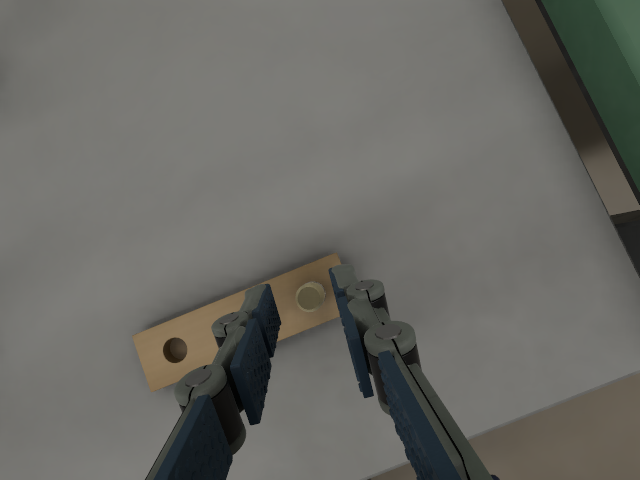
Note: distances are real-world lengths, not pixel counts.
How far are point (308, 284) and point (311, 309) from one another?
1.4cm

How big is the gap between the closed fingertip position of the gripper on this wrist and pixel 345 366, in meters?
0.093

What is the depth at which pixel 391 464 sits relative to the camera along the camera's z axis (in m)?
0.232

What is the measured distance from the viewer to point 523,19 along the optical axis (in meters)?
1.071

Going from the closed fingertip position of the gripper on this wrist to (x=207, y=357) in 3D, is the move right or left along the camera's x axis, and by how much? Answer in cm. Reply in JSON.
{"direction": "left", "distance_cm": 6.7}

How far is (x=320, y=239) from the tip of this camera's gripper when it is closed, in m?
0.088

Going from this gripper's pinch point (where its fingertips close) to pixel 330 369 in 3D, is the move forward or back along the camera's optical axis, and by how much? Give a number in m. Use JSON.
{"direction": "forward", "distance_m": 0.073}

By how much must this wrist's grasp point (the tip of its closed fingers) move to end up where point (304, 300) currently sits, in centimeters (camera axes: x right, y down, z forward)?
(-0.1, -0.1, 3.2)

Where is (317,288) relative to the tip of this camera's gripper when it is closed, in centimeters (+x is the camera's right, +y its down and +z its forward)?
(0.6, -0.7, 3.4)

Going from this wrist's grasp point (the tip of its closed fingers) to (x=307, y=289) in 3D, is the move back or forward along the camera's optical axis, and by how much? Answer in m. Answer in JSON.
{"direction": "forward", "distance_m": 0.032}

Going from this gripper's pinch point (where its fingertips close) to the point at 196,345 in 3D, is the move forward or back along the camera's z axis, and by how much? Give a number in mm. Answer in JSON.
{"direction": "forward", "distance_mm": 65}

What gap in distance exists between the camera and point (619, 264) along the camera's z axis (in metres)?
0.234

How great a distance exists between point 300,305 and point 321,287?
0.023 m

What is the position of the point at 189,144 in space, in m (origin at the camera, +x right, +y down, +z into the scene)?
(-0.097, -0.071, 0.259)

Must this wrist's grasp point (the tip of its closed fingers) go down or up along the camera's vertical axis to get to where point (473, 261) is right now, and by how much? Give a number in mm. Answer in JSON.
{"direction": "up", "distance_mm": 20}

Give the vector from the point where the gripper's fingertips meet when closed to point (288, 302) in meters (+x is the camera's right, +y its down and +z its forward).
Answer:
(-0.013, 0.006, 0.064)

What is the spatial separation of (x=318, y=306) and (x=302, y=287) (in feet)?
0.047

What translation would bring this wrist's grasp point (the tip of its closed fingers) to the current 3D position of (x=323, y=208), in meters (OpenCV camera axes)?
(0.010, -0.058, 0.082)

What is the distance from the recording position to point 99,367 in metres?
0.249

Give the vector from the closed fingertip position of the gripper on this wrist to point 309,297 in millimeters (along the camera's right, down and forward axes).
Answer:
(2, -2, 32)
